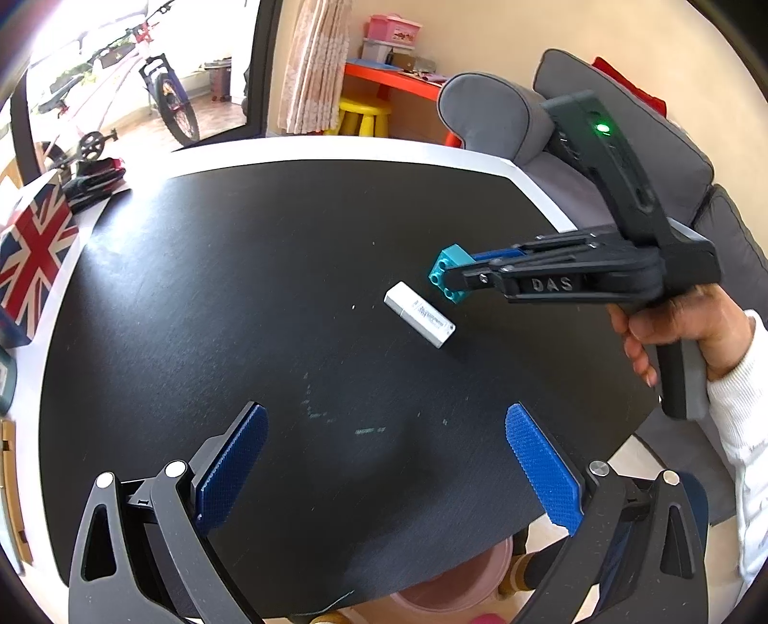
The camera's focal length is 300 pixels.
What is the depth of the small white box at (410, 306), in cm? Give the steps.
Real size ~ 5.7 cm
Edges: (390, 289), (447, 337)
Apparent size = sqrt((447 - 390)**2 + (337 - 289)**2) = 75 px
Depth = focal length * real size / apparent size = 300 * 5.7 / 75 = 22.8 cm
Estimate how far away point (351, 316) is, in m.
0.217
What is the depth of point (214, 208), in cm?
25.3
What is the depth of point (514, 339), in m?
0.242
